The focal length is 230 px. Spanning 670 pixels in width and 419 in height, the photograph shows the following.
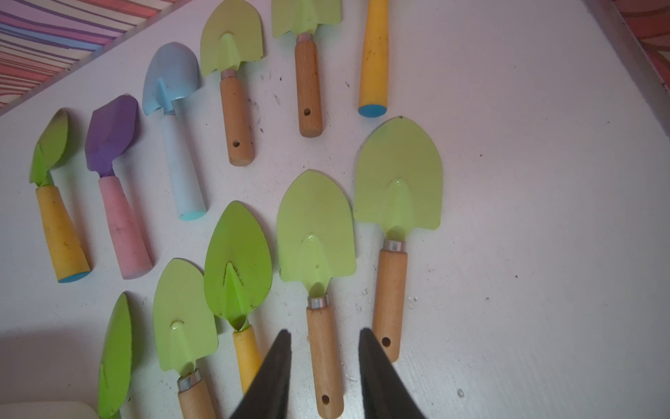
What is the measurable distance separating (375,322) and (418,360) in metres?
0.050

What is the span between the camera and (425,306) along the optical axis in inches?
7.84

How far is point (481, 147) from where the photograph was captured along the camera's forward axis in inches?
7.99

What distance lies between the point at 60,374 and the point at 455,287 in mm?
425

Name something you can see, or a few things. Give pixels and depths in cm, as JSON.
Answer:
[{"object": "laid-out shovels", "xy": [315, 232], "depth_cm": 21.8}]

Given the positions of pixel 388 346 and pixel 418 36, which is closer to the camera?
pixel 388 346

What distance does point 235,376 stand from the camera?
0.741 feet

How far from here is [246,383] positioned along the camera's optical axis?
199 mm

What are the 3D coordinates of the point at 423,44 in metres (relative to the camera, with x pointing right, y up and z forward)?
(0.095, 0.145, 0.222)

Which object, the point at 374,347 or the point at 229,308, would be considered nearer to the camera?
the point at 374,347

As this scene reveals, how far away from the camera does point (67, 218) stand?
0.263 m

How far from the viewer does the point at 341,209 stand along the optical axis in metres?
0.218

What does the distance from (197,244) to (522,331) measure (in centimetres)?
30.1

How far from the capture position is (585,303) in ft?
0.580

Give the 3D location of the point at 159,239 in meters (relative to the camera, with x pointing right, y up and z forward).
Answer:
(-0.178, -0.030, 0.256)

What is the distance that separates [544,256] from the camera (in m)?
0.185

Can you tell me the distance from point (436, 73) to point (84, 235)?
1.371 ft

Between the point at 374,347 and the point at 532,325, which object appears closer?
the point at 374,347
